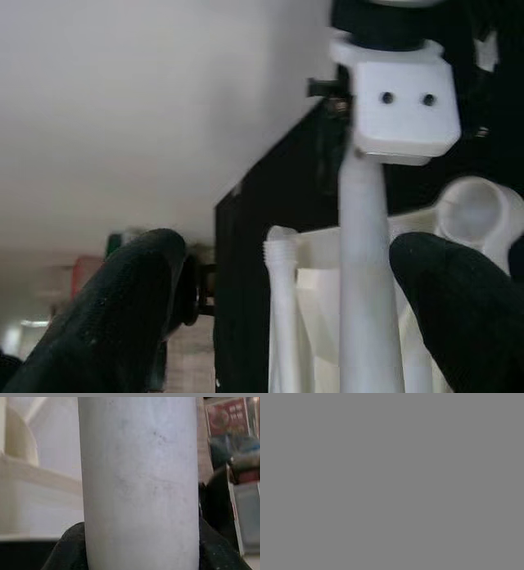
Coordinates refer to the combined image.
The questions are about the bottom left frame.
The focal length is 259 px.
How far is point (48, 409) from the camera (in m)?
0.208
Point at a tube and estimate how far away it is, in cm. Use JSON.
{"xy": [137, 493], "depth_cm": 5.8}
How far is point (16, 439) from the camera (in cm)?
17.7
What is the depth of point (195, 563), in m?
0.063
